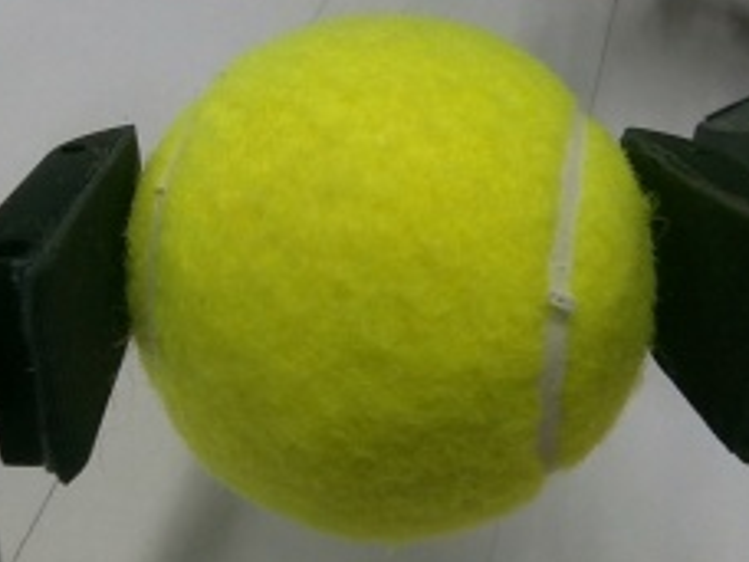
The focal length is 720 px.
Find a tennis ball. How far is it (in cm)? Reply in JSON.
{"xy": [392, 284], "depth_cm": 5.9}
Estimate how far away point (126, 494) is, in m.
0.15
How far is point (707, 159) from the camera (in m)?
0.09
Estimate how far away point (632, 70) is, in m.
0.24
